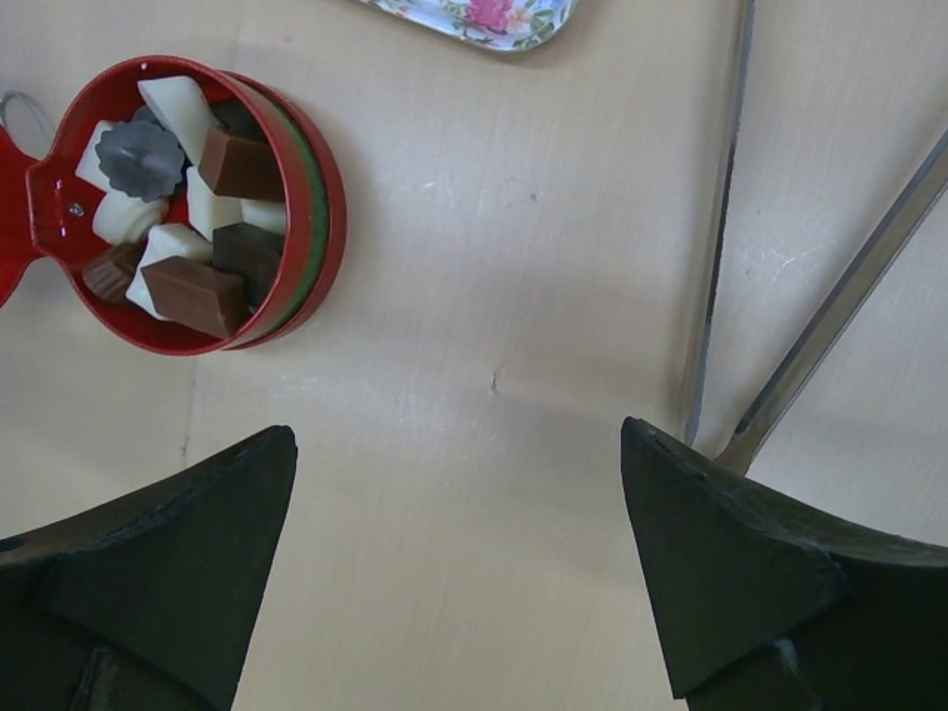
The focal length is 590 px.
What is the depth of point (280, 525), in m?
0.138
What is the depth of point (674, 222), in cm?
20.1
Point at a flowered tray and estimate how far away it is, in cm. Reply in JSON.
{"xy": [501, 25], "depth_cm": 20.2}
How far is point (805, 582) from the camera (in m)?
0.065
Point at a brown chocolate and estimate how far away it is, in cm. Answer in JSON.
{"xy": [193, 295], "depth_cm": 20.7}
